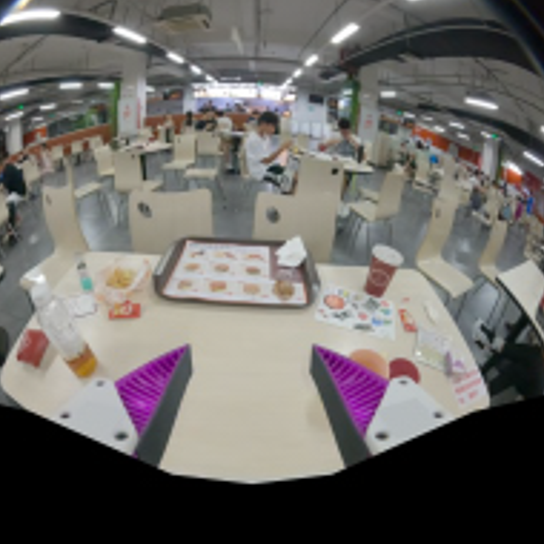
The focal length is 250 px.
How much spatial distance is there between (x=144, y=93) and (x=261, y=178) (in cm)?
610.2

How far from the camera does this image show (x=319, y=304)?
0.628 meters

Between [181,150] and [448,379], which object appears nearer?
[448,379]

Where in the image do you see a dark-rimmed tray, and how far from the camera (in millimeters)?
[233,273], 684 millimeters

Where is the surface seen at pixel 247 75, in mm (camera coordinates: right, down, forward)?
(-618, -5976, 5886)

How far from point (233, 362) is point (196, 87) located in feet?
26.891

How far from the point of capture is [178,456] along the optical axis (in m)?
0.290

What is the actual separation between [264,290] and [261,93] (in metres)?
7.883

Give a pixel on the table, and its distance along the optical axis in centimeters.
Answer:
[233, 367], 45.7 centimeters

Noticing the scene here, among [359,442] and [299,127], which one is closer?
[359,442]

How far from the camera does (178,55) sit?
4044mm

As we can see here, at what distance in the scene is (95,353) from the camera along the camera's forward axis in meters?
0.414

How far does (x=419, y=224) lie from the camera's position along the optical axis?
3503mm

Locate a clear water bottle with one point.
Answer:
[58,324]

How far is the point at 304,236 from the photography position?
3.302 feet

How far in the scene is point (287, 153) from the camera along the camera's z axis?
2575 mm

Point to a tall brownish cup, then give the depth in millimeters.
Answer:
(382, 270), 617 millimeters

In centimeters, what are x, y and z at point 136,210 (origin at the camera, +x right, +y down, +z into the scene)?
(-54.1, -24.2, 87.3)

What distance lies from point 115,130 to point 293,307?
26.131 ft

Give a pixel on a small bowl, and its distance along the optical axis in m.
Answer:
(124,299), 0.531 m

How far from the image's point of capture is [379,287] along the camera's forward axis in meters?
0.649

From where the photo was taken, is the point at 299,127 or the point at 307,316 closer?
the point at 307,316
